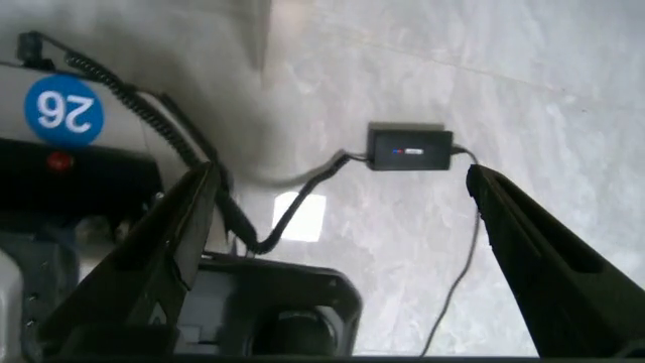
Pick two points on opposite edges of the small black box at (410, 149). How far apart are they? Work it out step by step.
Actual span ≈ 9.4 cm
Edge pixels: (410, 129), (410, 169)
Apparent span = 169 - 129 = 40 px
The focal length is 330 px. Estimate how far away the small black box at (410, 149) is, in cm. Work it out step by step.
Depth = focal length * actual span / apparent span = 330 * 9.4 / 40 = 77.5 cm
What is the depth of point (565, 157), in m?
0.911
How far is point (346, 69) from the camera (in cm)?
76.0
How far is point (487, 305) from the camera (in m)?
0.972
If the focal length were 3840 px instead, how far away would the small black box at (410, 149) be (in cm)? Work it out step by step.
Depth = focal length * actual span / apparent span = 3840 * 9.4 / 40 = 902.4 cm
